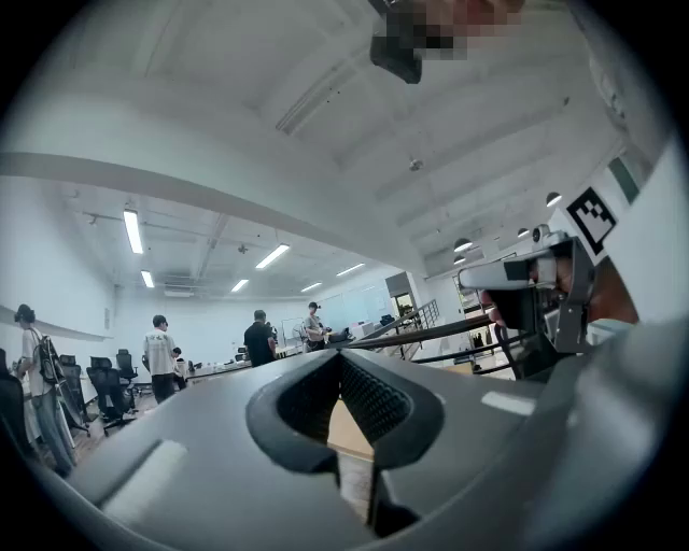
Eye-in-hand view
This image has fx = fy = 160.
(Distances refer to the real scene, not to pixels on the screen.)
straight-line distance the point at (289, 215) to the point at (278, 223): 0.4 feet
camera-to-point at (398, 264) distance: 12.9 feet
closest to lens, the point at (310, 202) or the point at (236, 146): the point at (236, 146)
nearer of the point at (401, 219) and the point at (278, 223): the point at (278, 223)
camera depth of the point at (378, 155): 8.4 feet
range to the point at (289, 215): 4.2 feet
